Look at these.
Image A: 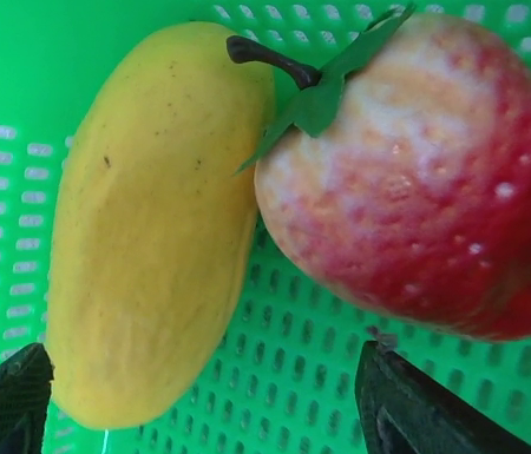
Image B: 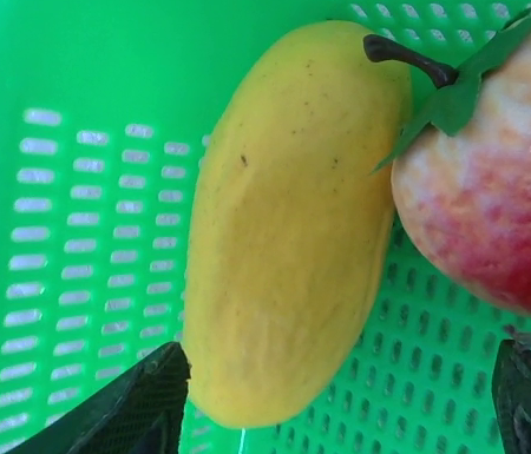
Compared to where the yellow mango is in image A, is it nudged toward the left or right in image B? Right
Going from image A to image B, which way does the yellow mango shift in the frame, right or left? Right
